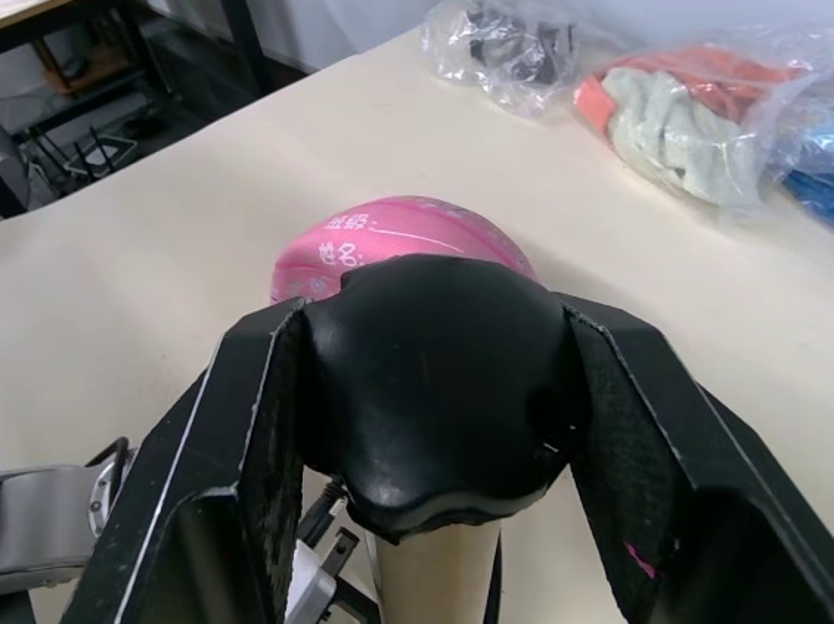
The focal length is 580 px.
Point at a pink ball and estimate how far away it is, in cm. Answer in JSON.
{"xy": [377, 230], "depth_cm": 33.3}
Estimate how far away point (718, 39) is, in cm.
62.1
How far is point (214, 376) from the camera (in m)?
0.070
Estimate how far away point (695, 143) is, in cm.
48.1
